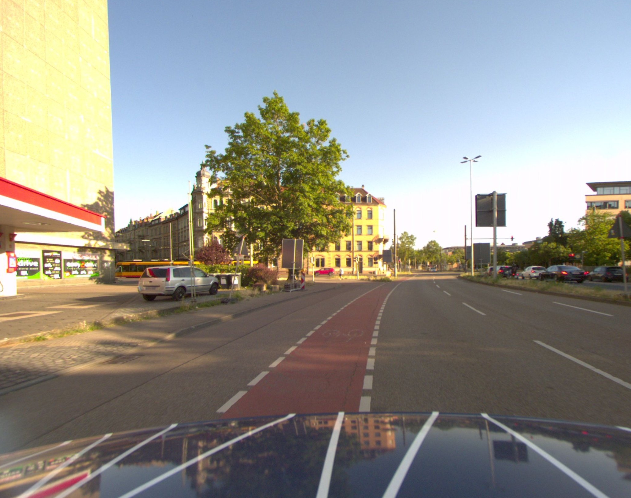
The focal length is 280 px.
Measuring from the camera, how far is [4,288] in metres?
14.9

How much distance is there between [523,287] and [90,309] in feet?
69.2

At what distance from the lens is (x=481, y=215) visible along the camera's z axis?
22.1 metres

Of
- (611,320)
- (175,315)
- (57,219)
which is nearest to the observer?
(611,320)

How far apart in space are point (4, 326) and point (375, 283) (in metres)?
23.9

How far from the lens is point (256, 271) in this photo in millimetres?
18650

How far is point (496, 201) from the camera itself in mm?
21340

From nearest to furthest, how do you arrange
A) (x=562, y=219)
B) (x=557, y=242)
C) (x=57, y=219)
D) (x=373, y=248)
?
(x=57, y=219) < (x=373, y=248) < (x=557, y=242) < (x=562, y=219)

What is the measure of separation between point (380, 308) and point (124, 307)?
33.8ft

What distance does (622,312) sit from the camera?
7.60 metres

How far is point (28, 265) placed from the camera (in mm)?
23379

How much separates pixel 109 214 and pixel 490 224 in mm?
36580

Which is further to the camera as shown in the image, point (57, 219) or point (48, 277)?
point (48, 277)

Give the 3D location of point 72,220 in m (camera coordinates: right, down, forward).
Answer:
(-11.35, -1.25, 14.52)

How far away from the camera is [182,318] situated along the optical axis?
31.4ft

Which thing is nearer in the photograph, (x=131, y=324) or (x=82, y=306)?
(x=131, y=324)

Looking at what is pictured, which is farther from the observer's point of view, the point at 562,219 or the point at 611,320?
the point at 562,219

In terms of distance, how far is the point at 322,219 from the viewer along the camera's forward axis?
23.0 metres

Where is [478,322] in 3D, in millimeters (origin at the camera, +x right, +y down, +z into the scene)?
(4705, 2100, 7409)

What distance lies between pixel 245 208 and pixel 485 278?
2142cm

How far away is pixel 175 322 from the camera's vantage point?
9.18 meters

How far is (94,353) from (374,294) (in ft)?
44.5

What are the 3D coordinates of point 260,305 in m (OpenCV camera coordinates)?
(-2.46, 2.60, 12.85)
